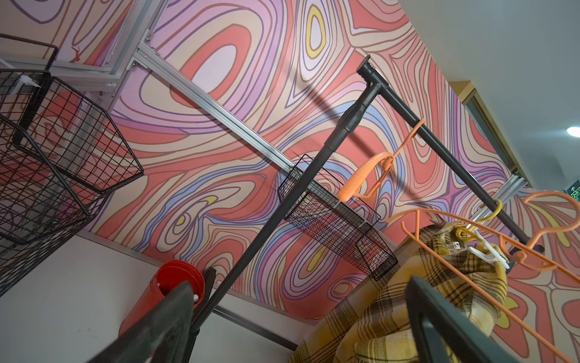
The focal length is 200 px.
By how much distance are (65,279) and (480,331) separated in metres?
0.67

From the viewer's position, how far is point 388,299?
48.3cm

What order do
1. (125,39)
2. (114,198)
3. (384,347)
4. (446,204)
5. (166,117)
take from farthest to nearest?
(446,204)
(114,198)
(166,117)
(125,39)
(384,347)

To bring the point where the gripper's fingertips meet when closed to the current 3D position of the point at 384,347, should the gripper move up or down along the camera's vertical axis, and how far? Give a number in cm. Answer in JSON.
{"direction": "down", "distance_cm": 23.7}

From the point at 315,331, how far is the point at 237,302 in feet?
0.89

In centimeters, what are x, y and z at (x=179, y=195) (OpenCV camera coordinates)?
(-31.8, 4.5, 57.8)

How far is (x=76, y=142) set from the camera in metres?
0.45

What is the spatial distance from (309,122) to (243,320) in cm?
58.2

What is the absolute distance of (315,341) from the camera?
63.7cm

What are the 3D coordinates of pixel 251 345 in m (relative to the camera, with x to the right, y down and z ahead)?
(-0.115, 0.455, 0.593)

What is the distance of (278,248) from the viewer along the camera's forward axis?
720 millimetres

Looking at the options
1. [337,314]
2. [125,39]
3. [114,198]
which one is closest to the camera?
[125,39]

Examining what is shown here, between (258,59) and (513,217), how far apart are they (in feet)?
3.41

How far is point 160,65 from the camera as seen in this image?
1.439 ft

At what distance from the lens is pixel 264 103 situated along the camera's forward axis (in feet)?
1.78

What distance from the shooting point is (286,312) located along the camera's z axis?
31.93 inches

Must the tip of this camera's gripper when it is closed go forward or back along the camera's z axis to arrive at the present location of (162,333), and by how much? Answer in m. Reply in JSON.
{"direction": "back", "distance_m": 0.024}

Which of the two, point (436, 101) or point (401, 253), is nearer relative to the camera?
point (401, 253)

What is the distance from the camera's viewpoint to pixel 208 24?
45.0cm

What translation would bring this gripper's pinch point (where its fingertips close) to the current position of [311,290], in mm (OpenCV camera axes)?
(83, 372, 724)

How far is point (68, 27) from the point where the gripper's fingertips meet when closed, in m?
0.46

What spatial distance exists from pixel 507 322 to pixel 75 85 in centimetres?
123.2

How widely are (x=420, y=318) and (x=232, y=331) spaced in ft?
2.15

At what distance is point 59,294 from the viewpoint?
16.06 inches

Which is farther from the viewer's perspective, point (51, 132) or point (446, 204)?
point (446, 204)

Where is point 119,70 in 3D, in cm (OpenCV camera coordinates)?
(-35.6, -21.0, 42.1)

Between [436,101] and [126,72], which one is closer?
[126,72]
